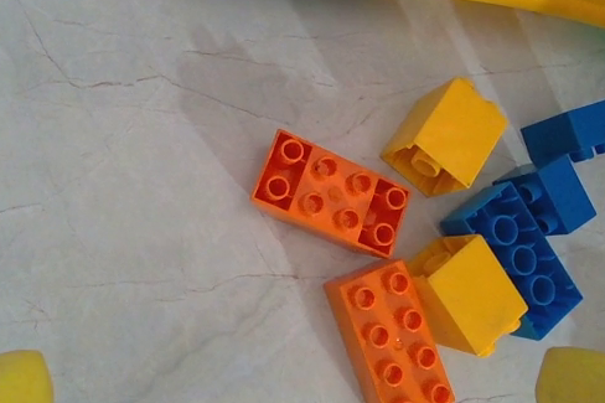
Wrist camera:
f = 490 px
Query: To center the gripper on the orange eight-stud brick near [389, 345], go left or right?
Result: right
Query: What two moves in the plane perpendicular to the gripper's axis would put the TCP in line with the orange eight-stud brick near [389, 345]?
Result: 4.0 cm to the right and 7.0 cm down
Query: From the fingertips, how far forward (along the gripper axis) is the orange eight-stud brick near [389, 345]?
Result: 8.2 cm
